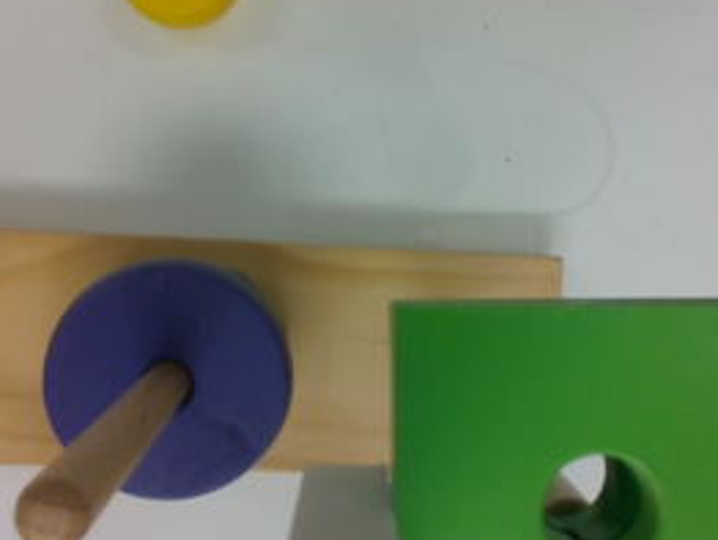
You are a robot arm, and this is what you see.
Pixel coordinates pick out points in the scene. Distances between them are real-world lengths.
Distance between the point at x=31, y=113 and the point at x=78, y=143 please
approximately 0.021 metres
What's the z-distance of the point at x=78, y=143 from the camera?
approximately 0.330 metres
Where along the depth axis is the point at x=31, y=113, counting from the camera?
approximately 0.329 metres
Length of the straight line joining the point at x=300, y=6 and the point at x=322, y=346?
approximately 0.132 metres
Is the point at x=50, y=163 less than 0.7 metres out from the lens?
yes
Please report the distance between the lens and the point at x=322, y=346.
approximately 0.318 metres
